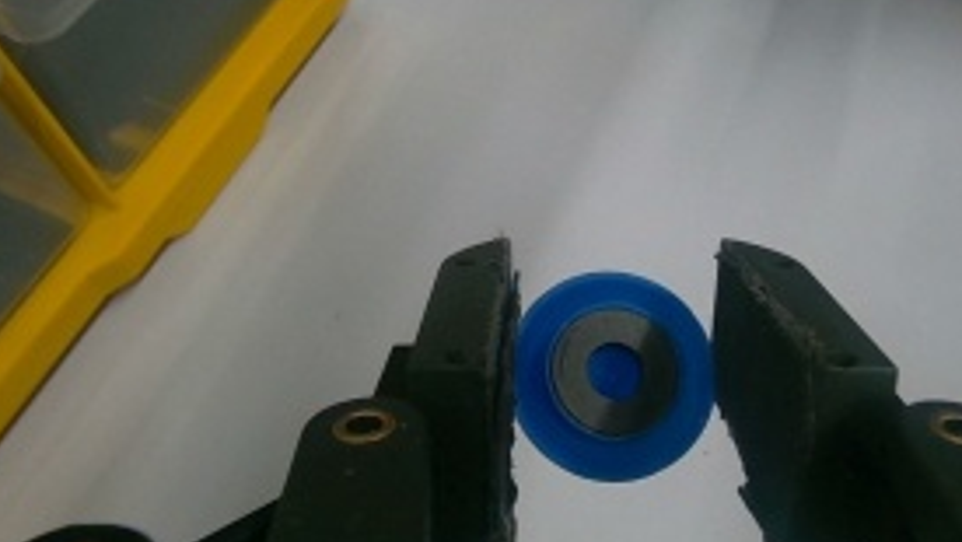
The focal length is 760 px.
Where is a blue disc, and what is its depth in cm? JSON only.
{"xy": [613, 382], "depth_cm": 9.2}
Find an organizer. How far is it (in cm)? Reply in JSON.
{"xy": [36, 110], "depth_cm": 19.8}
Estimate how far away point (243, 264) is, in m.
0.26
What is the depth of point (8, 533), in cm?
21.3
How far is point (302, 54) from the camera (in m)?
0.29
